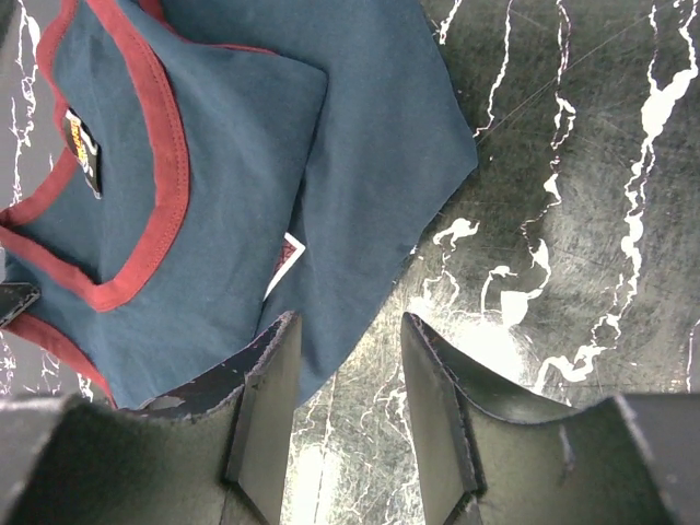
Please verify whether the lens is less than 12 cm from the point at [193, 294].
No.
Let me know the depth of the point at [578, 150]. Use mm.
194 mm.
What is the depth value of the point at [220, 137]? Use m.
0.210 m.
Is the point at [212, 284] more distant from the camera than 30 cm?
No.
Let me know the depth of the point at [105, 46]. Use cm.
22.3 cm.
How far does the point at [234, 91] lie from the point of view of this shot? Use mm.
197 mm.
